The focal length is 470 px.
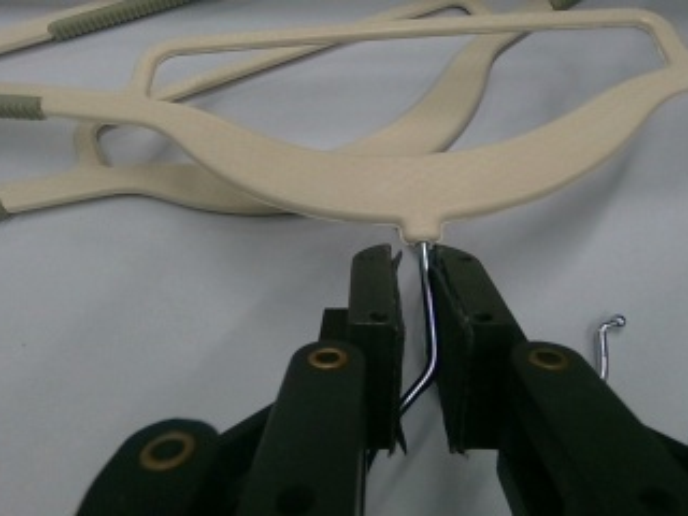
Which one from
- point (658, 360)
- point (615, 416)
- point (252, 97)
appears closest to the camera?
point (615, 416)

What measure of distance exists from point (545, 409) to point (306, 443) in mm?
31

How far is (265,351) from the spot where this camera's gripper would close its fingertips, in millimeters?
39

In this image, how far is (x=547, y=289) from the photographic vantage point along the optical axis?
4.96 inches

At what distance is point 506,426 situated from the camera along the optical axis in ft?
0.239

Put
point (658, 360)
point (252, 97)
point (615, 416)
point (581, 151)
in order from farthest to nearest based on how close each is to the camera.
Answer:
point (252, 97), point (658, 360), point (581, 151), point (615, 416)

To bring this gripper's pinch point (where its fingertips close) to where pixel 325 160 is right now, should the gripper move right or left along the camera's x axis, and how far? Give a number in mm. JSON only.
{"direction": "left", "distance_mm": 18}

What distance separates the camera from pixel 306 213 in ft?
0.304

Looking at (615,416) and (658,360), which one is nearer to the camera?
(615,416)

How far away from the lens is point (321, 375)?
6.6cm

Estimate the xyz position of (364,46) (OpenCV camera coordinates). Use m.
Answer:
(0.008, -0.079, 0.173)

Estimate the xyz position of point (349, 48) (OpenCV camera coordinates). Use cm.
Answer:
(0.2, -7.8, 17.2)

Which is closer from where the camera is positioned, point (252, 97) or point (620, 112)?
point (620, 112)

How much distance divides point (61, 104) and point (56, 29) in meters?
0.077

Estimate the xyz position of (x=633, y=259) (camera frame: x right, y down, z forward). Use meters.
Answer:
(0.083, 0.000, 0.129)

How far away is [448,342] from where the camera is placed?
0.081m

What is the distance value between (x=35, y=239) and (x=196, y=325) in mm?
58

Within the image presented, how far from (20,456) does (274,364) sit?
0.062m

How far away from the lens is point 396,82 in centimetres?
16.4

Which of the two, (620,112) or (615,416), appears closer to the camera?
(615,416)

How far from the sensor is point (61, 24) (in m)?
0.177

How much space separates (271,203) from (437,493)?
74 mm

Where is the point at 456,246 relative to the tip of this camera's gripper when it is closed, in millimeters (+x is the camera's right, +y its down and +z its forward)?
(17, -11, 16)

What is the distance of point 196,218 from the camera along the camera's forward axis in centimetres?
14.1

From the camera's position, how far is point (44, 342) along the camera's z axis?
4.91 inches

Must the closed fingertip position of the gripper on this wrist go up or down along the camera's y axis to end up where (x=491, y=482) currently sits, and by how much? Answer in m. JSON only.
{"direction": "down", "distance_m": 0.044}

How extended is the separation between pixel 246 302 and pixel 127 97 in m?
0.058
